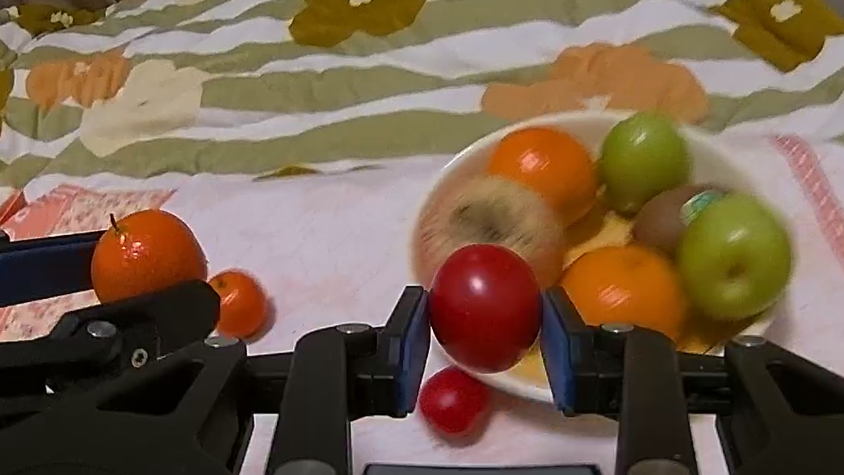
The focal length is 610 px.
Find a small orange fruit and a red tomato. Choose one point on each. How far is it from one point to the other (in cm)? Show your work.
Small orange fruit: pixel (544, 159), depth ≈ 31.9 cm
Red tomato: pixel (486, 304), depth ≈ 13.2 cm
Gap in the image plane ≈ 4.6 cm
Depth gap = 31.9 - 13.2 = 18.7 cm
Total distance = √(gap in the image plane² + depth gap²) = √(4.6² + 18.7²) = 19.3 cm
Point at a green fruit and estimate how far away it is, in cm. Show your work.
Location: (643, 152)
Edge pixels: (603, 182), (679, 135)
Apparent size = √((679 - 603)² + (182 - 135)²) = 89 px
True size ≈ 5.0 cm
Depth = focal length · true size / apparent size = 610 · 5.0 / 89 = 34.3 cm
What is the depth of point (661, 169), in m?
0.318
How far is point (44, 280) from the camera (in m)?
0.141
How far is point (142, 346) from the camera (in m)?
0.122
